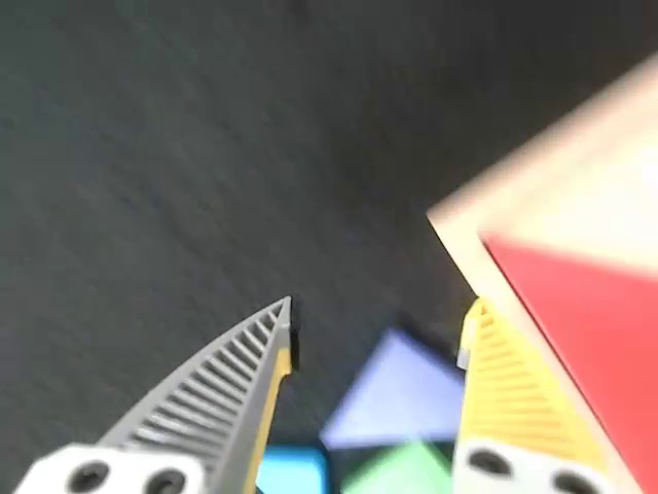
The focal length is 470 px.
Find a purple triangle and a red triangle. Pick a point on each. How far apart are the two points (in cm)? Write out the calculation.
Purple triangle: at (405, 395), depth ≈ 15.7 cm
Red triangle: at (594, 313), depth ≈ 13.8 cm
Offset in the image plane ≈ 6.0 cm
Depth offset = 15.7 - 13.8 = 1.9 cm
Distance = sqrt(offset in the image plane^2 + depth offset^2) = sqrt(6.0^2 + 1.9^2) = 6.3 cm
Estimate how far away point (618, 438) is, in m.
0.14
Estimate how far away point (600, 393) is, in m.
0.14
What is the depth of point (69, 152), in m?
0.18
